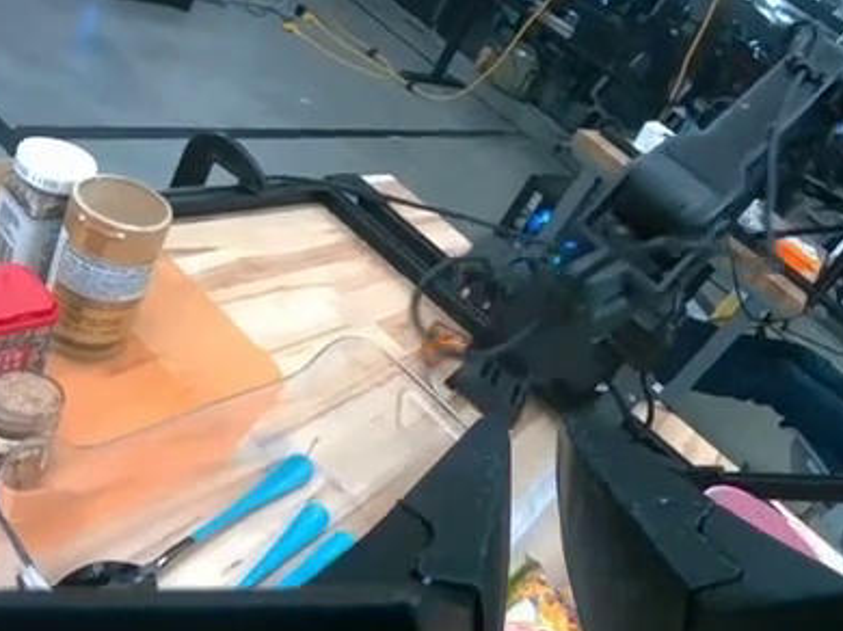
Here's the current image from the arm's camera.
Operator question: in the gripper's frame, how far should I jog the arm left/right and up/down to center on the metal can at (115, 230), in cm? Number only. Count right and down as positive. -22.9, 3.4
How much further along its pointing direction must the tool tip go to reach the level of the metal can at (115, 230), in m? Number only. 0.316
